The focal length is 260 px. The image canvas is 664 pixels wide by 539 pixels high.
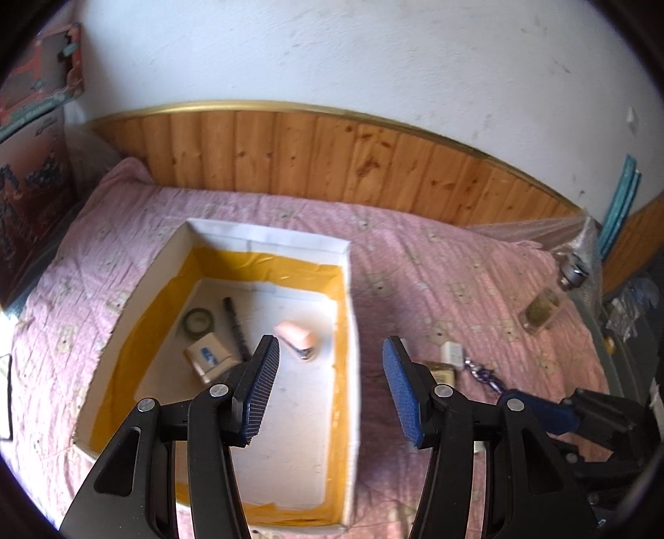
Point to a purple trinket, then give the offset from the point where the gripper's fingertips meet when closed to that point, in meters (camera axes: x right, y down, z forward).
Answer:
(481, 372), offset (0.235, 0.114, 0.191)

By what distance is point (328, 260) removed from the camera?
336 millimetres

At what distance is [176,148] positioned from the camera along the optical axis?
1.658 ft

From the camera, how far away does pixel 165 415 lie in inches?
2.48

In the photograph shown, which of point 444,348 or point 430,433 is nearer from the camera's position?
point 430,433

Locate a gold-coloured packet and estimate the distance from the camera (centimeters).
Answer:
[443, 372], 30.7 centimeters

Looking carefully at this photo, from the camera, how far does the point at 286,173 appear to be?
0.570 m

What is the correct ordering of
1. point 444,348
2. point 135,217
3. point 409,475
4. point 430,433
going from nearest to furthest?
1. point 430,433
2. point 409,475
3. point 444,348
4. point 135,217

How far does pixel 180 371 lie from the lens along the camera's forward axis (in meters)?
0.271

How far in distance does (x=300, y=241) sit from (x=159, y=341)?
0.722ft

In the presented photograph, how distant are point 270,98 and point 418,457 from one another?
0.678m

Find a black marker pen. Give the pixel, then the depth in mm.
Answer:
(236,329), 324 mm

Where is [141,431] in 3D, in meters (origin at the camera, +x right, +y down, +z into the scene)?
(-0.055, 0.046, 0.049)

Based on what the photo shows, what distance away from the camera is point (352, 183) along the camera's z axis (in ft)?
1.923

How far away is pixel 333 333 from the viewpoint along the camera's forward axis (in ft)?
1.162

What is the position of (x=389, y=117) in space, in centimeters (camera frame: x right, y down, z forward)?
(13.2, -34.5, 47.2)

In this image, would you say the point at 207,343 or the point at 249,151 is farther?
the point at 249,151

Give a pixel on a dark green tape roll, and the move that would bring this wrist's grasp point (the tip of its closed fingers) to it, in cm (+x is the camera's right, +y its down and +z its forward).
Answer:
(198, 322), offset (-18.1, 3.2, 19.0)

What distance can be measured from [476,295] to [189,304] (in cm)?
52.6

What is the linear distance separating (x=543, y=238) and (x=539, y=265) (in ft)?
0.365

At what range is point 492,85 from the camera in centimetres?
37.6

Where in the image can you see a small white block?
(452, 353)

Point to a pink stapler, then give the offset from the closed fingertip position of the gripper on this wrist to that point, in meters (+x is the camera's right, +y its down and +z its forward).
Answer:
[298,339], offset (-0.036, 0.043, 0.167)
